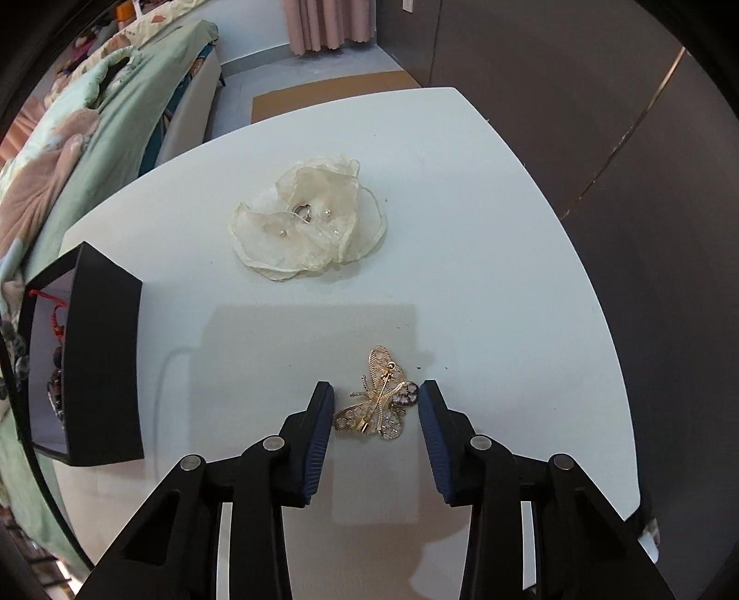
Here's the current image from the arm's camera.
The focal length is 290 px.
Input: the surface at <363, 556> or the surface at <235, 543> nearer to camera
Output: surface at <235, 543>
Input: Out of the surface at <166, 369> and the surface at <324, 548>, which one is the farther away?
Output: surface at <166, 369>
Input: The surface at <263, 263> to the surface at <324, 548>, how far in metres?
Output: 0.148
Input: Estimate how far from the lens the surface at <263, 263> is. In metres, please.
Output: 0.139
